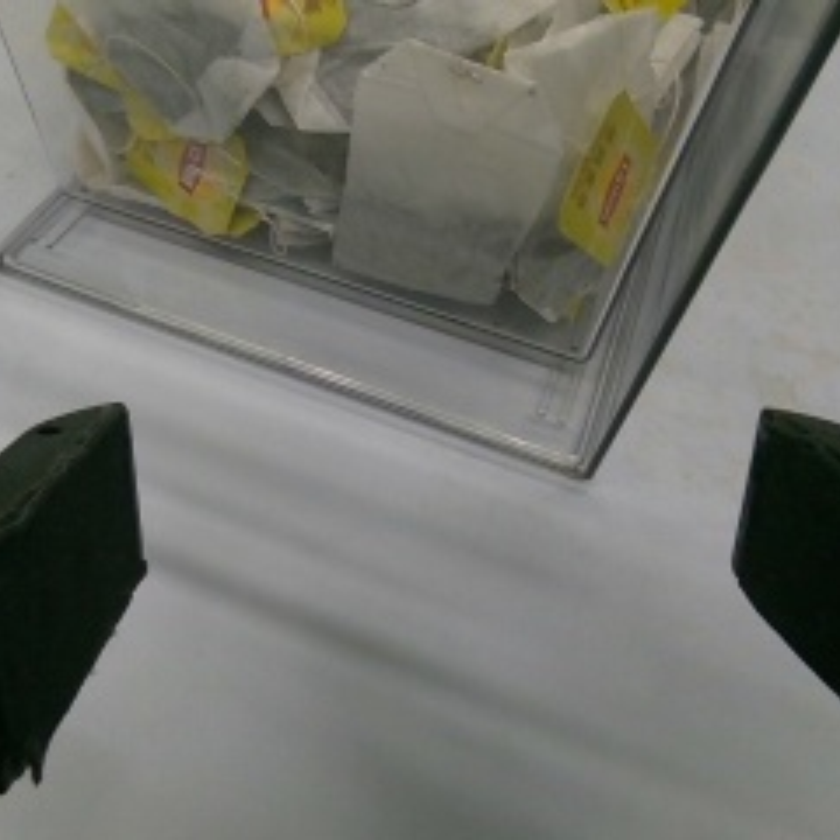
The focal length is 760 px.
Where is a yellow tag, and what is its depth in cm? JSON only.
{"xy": [607, 187], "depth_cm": 14.6}
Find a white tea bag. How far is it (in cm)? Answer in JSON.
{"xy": [460, 148], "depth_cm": 14.1}
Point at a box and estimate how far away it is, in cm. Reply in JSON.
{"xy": [418, 309], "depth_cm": 17.9}
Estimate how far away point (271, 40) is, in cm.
14.4
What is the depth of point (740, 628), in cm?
14.4
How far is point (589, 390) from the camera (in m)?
0.174
